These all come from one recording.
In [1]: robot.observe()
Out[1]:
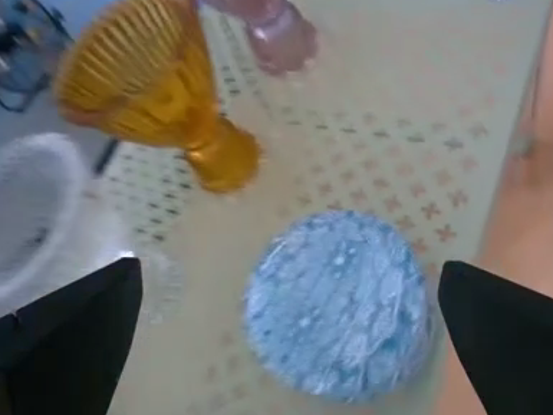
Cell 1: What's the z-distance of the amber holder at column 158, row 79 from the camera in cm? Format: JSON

{"result_cm": 17.8}

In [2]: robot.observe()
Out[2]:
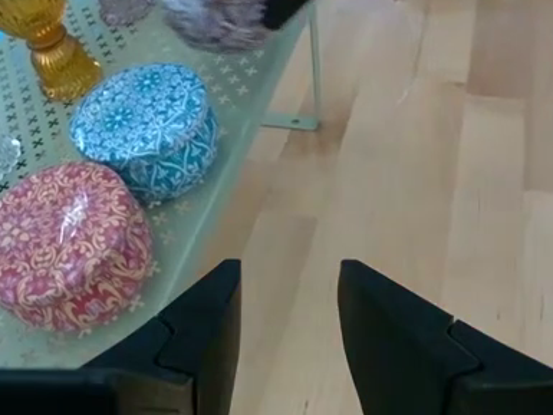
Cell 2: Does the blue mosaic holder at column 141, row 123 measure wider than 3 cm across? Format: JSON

{"result": true}

